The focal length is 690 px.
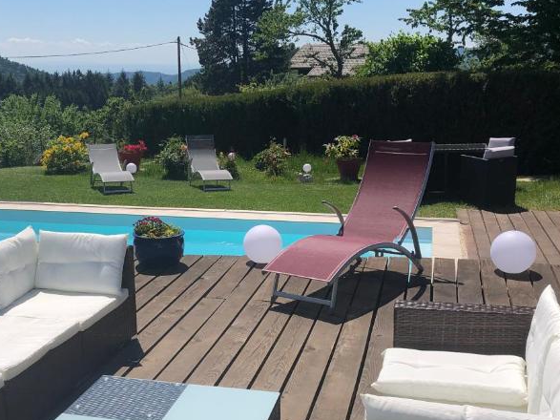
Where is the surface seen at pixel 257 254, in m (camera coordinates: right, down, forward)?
(-0.23, 0.43, 6.67)

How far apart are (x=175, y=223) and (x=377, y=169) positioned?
4743 mm

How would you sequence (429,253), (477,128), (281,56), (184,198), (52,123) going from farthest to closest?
(52,123) > (281,56) > (477,128) > (184,198) > (429,253)

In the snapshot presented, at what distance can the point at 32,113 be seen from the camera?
60.8 m

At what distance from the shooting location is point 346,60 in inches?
1262

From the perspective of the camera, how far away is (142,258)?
6.53m

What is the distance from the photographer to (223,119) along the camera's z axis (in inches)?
722

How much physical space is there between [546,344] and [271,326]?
2577 mm

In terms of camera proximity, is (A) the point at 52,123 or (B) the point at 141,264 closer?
(B) the point at 141,264

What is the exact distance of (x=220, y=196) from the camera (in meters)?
12.9

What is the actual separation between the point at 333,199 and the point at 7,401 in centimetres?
943

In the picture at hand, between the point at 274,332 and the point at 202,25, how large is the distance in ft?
150

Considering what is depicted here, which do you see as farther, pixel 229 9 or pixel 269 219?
pixel 229 9

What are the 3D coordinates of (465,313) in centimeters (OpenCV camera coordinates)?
(91, 52, 347)

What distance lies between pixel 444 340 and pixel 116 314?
213 centimetres

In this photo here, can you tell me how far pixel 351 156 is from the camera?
14.7 m

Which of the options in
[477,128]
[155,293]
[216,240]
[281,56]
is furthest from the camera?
[281,56]

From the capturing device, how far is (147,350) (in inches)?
180

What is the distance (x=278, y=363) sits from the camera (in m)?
4.41

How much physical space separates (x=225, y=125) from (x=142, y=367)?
1448cm

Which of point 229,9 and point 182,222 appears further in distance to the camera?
point 229,9

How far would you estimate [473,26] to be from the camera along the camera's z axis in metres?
18.3

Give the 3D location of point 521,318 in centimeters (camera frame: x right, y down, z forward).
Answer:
(116, 53, 342)
